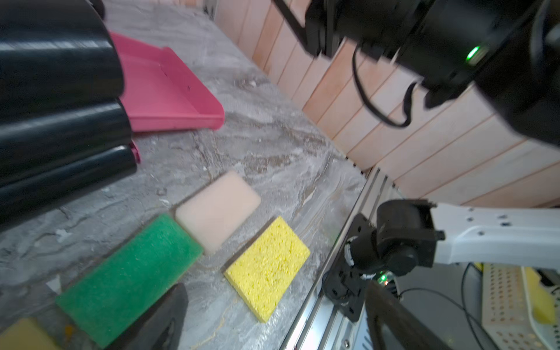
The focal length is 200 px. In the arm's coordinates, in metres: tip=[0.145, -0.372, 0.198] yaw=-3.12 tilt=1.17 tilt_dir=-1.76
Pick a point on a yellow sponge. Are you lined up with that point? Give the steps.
Yellow sponge: at (261, 274)
Going straight down, the gripper lands at: (207, 318)
Offset right in the picture ~ 0.059 m
Offset up in the picture ~ 0.048 m
Picture right, in the arm's axes = (cos(yaw), sin(yaw)) = (cos(-3.12), sin(-3.12)) = (-1.000, -0.022)
Picture up, in the arm's axes = (-sin(yaw), cos(yaw)) = (0.022, -1.000)
Move = offset right * picture right + offset up * picture up = 0.059 * (-1.000, -0.022) + 0.048 * (0.022, -1.000) = (-0.058, -0.049) m
Target = tip + move = (0.145, -0.372) + (-0.058, -0.049) = (0.087, -0.421) m
Distance to move = sqrt((-0.058)**2 + (-0.049)**2) = 0.076 m
Lined up (within 0.02 m)? 0.076 >= 0.02, so no
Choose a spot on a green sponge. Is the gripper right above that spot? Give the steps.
Green sponge: at (106, 302)
Going straight down, the gripper lands at: (207, 318)
Offset right in the picture ~ -0.100 m
Offset up in the picture ~ 0.009 m
Picture right, in the arm's axes = (cos(yaw), sin(yaw)) = (cos(-3.12), sin(-3.12)) = (-1.000, -0.022)
Picture up, in the arm's axes = (-sin(yaw), cos(yaw)) = (0.022, -1.000)
Move = offset right * picture right + offset up * picture up = -0.100 * (-1.000, -0.022) + 0.009 * (0.022, -1.000) = (0.100, -0.007) m
Target = tip + move = (0.145, -0.372) + (0.100, -0.007) = (0.245, -0.379) m
Distance to move = sqrt(0.100**2 + (-0.007)**2) = 0.100 m
Lined up (within 0.02 m)? 0.100 >= 0.02, so no
